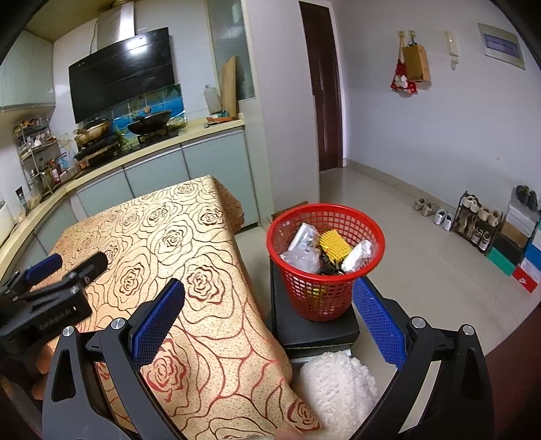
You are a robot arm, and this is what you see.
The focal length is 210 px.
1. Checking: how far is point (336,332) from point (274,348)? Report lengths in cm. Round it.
The distance is about 23 cm.
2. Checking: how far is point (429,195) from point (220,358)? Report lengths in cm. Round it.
The distance is about 202 cm.
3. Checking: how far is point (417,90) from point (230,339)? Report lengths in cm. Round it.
The distance is about 201 cm.
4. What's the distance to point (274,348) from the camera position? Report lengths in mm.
Close to 202 mm.
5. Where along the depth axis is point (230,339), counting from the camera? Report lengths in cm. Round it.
I'd estimate 20 cm.
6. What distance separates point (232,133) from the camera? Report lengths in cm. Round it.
Close to 112 cm.
